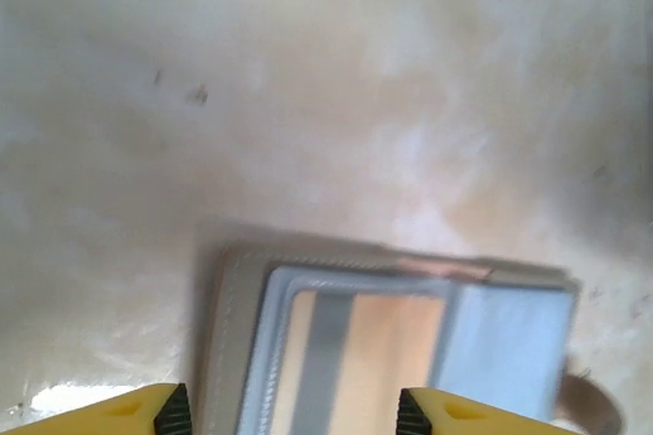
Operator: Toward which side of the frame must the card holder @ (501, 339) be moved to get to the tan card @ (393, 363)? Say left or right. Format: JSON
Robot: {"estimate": "left"}
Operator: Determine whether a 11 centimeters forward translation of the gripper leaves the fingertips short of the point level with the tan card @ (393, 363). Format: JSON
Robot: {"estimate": false}
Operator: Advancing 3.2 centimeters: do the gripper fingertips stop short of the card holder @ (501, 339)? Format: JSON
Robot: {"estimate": true}
